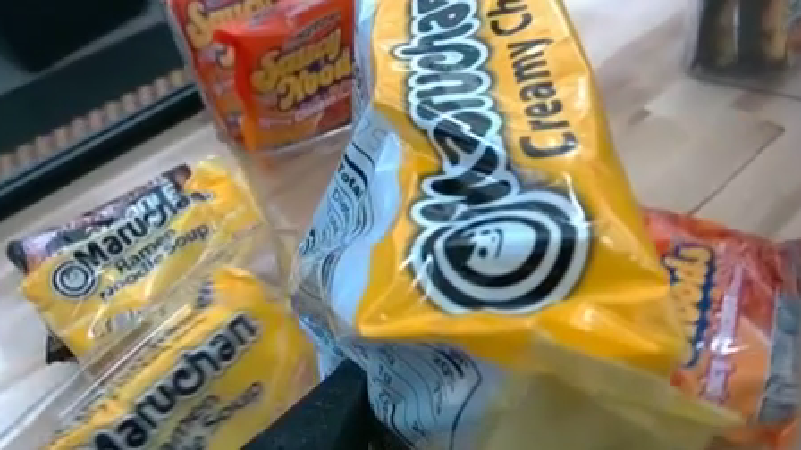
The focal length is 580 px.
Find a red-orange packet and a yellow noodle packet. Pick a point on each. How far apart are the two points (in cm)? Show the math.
Red-orange packet: at (290, 43), depth ≈ 36.9 cm
Yellow noodle packet: at (104, 263), depth ≈ 31.8 cm
Difference across the image ≈ 17.1 cm
Depth difference = 36.9 - 31.8 = 5.1 cm
Straight-line distance = sqrt(difference across the image^2 + depth difference^2) = sqrt(17.1^2 + 5.1^2) = 17.8 cm
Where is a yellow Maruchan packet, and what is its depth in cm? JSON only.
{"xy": [481, 284], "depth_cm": 6.4}
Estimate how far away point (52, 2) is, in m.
2.262
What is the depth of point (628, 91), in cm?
45.1
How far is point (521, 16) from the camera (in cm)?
8.8
